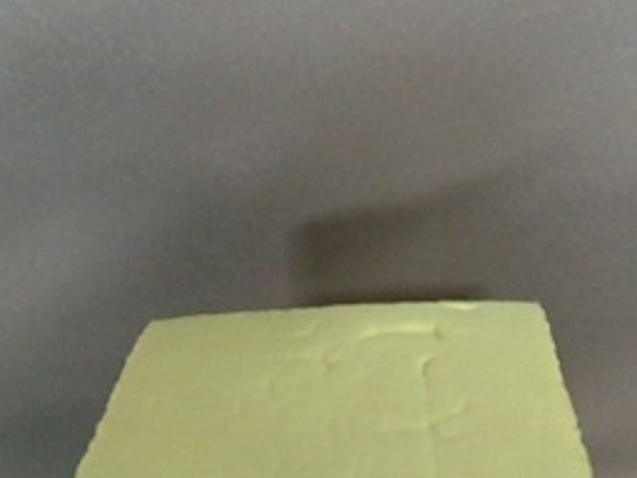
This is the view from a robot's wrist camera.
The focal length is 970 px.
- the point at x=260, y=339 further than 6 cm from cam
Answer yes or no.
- Yes.
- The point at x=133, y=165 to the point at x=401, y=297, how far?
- 5 cm.
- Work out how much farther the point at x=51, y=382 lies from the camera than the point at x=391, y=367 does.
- 6 cm.
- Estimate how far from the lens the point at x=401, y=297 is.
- 18 cm.
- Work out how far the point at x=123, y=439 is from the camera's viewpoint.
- 12 cm.
